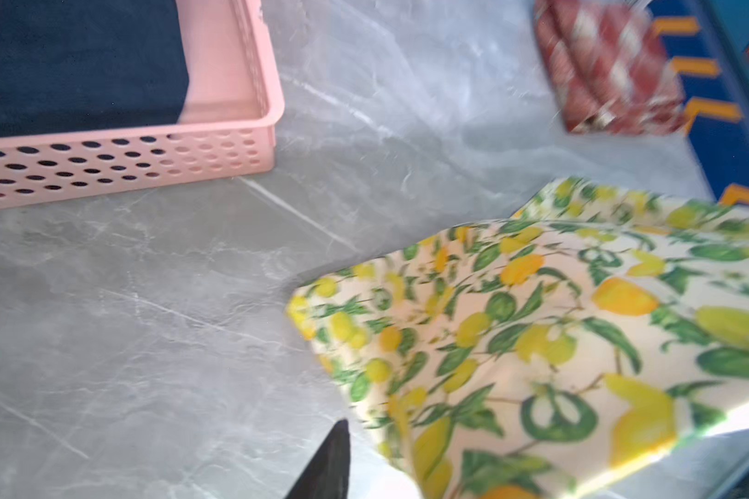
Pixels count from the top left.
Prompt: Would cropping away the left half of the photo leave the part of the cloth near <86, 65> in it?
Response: No

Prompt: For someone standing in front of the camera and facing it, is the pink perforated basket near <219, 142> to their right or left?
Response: Right

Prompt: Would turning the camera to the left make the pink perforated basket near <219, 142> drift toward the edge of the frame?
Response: No

